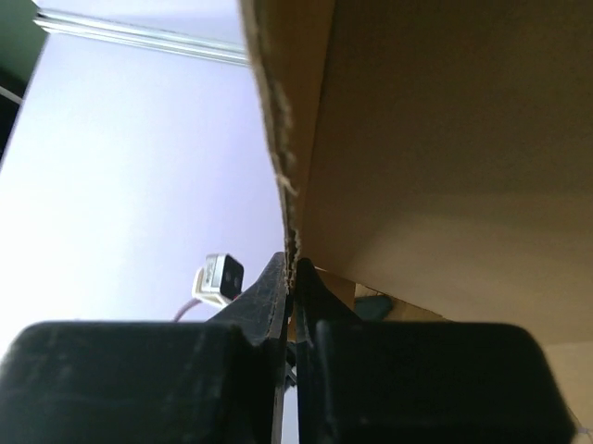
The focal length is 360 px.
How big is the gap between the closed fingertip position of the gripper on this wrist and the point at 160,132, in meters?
0.631

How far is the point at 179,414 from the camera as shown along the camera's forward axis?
3.2 cm

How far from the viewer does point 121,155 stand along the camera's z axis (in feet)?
2.270

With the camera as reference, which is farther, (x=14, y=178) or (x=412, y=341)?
(x=14, y=178)

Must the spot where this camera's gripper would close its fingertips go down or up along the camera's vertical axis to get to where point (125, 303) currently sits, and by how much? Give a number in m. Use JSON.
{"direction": "down", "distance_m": 0.132}

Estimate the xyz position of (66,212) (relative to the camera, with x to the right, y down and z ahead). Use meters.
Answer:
(-0.441, -0.018, 0.684)

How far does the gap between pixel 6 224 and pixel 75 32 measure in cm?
40.1

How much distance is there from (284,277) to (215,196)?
578 mm

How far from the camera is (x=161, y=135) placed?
69.2cm

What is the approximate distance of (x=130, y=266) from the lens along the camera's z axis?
26.13 inches

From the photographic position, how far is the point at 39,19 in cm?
71.7

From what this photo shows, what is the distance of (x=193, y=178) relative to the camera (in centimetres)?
67.6

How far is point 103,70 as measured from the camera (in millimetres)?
718

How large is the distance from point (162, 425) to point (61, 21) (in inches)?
36.13

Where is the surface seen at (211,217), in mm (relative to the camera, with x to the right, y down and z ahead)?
(-158, -7, 665)

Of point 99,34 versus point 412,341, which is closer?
point 412,341

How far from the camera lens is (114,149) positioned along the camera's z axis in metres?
0.694

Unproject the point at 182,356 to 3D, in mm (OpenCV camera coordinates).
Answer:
(-11, 13, 34)

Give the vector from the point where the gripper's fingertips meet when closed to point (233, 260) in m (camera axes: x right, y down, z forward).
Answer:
(-0.062, 0.021, 0.216)

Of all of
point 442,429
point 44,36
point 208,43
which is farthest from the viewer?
point 44,36

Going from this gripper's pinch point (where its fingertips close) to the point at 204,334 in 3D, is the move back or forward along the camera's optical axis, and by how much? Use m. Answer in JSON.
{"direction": "back", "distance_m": 0.112}

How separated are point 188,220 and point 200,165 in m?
0.106

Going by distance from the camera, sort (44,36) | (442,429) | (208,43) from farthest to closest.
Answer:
(44,36)
(208,43)
(442,429)

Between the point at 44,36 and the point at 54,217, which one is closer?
the point at 54,217

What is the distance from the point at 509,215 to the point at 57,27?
2.911 feet

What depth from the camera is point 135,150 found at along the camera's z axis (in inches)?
27.22

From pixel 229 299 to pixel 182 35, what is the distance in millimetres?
562
